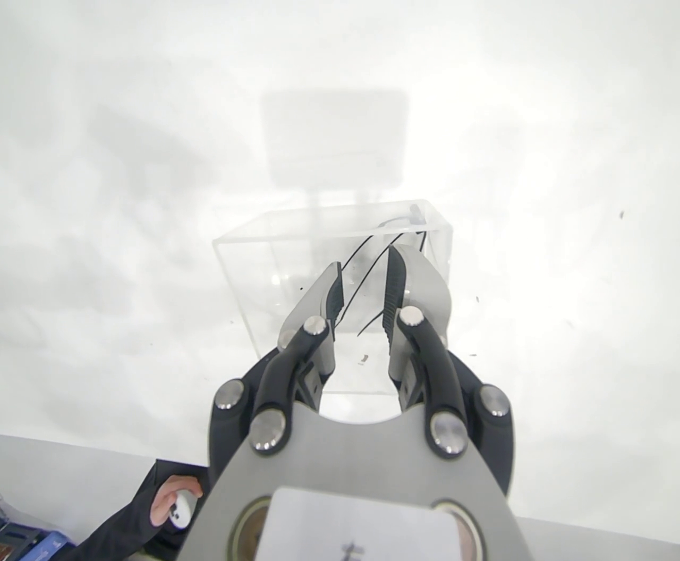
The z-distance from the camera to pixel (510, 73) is 4 in.
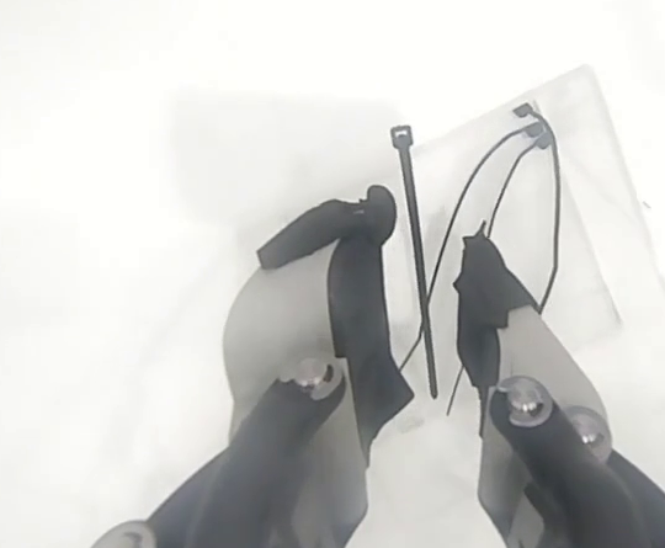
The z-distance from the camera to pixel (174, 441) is 8 in.
